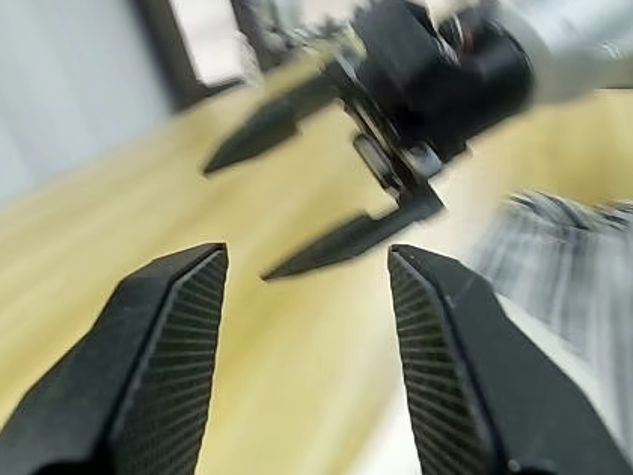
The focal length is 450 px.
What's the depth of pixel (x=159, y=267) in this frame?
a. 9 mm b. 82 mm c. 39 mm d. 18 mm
b
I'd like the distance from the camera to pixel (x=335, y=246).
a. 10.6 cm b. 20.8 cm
b
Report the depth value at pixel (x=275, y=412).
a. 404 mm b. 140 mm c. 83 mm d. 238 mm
d
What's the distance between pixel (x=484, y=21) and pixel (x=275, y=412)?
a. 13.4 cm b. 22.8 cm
b
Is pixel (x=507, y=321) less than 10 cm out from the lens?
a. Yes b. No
a
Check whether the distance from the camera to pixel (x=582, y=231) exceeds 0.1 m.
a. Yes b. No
a
